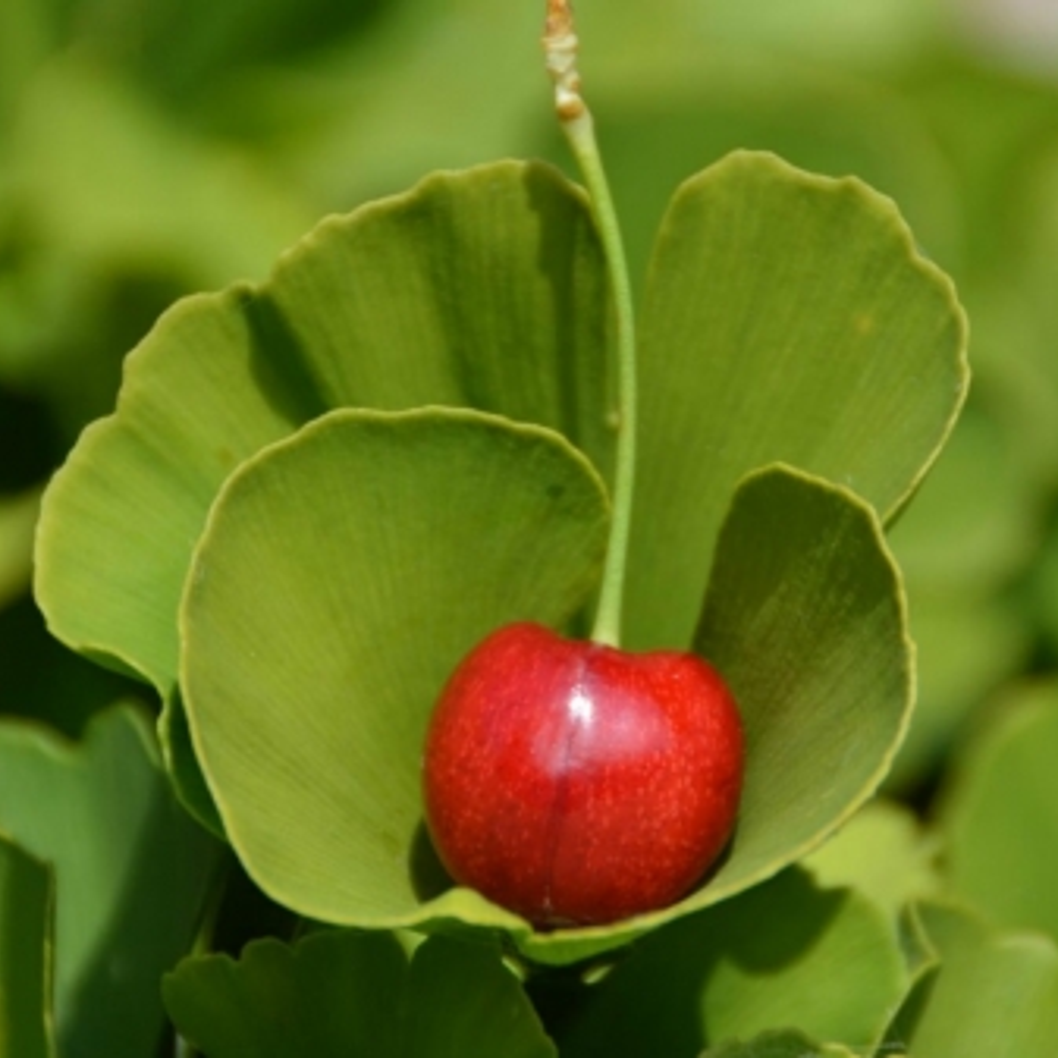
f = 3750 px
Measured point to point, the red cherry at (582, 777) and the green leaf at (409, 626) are 19 millimeters apart.
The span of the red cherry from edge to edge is 23 millimeters.
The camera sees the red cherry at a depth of 273 millimeters.
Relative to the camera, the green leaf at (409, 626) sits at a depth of 281 millimeters.
